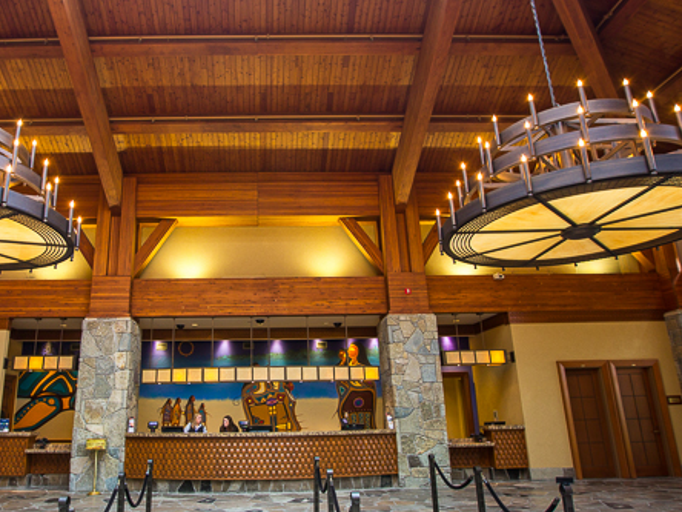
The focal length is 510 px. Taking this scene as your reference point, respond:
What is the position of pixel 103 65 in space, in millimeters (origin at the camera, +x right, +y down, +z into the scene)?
(-5125, -4109, 10380)

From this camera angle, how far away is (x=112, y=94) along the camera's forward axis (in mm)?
10962

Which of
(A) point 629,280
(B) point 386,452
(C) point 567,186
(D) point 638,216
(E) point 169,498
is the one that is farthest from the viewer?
(A) point 629,280

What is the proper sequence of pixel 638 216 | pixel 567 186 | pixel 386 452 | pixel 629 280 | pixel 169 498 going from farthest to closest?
1. pixel 629 280
2. pixel 386 452
3. pixel 169 498
4. pixel 638 216
5. pixel 567 186

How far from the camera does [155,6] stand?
9.70 meters

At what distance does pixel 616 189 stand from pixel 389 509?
21.4 ft

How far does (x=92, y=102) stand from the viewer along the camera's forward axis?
976 centimetres

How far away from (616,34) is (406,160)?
4.57m

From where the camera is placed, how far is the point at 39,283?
11.7 m

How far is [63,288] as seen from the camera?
38.7 ft

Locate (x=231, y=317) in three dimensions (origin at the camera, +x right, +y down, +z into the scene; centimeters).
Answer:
(-283, 156, 1268)

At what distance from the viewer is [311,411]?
46.2 ft

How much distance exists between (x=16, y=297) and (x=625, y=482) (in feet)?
48.9

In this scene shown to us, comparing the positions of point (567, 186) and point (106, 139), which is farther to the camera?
point (106, 139)

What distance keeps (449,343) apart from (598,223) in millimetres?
8145

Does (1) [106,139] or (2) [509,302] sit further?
(2) [509,302]

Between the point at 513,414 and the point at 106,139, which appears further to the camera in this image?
the point at 513,414

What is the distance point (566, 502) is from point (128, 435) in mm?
9380

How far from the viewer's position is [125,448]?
11104mm

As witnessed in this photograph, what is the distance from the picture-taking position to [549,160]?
7390 mm

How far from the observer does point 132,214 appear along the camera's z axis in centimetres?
1238

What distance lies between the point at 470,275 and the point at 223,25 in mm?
8312

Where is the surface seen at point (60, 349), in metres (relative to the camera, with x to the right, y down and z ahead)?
(-7.86, 2.63, 13.27)
